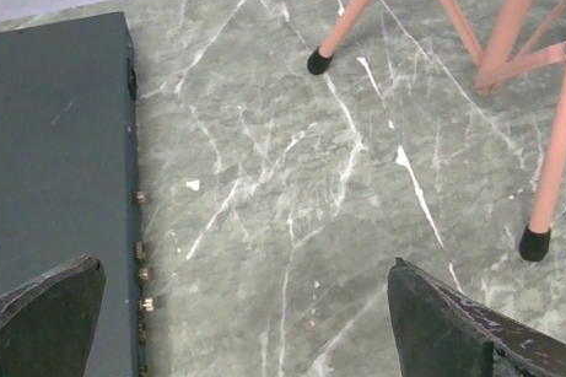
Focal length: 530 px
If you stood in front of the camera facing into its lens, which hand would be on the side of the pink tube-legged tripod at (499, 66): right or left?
Left
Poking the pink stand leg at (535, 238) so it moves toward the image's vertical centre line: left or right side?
Right
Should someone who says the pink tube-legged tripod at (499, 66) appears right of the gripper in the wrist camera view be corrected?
No
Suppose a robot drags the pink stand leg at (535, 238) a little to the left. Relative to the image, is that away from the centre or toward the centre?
Toward the centre
